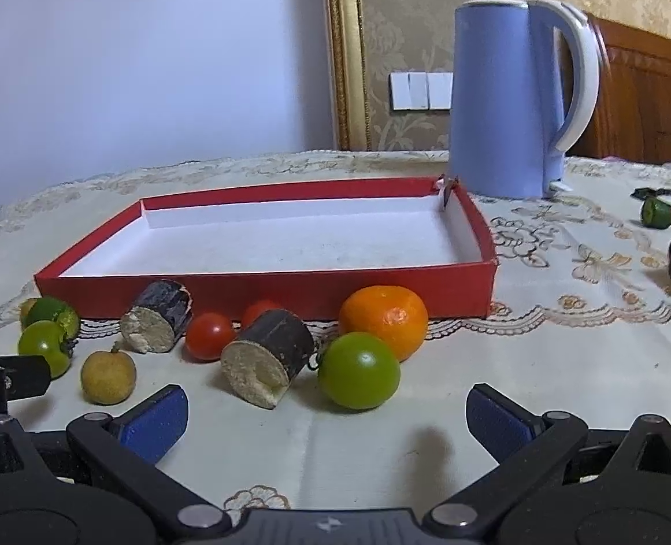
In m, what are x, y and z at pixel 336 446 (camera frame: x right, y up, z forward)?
(0.000, -0.070, 0.165)

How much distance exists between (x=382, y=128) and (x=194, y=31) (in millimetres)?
530

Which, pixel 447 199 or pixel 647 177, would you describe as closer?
pixel 447 199

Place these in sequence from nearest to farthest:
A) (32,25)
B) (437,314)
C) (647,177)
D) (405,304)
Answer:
(405,304) → (437,314) → (647,177) → (32,25)

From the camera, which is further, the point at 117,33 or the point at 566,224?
the point at 117,33

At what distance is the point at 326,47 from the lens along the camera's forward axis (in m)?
0.96

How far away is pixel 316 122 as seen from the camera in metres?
1.04

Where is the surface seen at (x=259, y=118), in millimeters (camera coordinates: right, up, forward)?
(-188, 387, 1023)

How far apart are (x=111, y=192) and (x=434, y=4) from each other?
807 millimetres

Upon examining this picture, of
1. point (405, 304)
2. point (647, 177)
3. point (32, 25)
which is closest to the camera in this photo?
point (405, 304)

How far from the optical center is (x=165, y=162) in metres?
1.04

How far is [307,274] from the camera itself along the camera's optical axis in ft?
0.76

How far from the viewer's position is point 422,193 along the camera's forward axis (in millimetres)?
400

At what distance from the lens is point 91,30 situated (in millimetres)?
869

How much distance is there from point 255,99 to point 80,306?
2.842 ft

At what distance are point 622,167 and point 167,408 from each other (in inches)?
30.76

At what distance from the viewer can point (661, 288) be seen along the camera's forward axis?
9.98 inches

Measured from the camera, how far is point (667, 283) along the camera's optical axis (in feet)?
0.85

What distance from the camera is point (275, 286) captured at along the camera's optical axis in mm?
238

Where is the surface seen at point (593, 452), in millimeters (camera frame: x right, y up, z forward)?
(58, -40, 78)

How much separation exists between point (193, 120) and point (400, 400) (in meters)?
1.01

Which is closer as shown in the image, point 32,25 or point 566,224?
point 566,224

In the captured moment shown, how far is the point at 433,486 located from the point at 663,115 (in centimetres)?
132.2
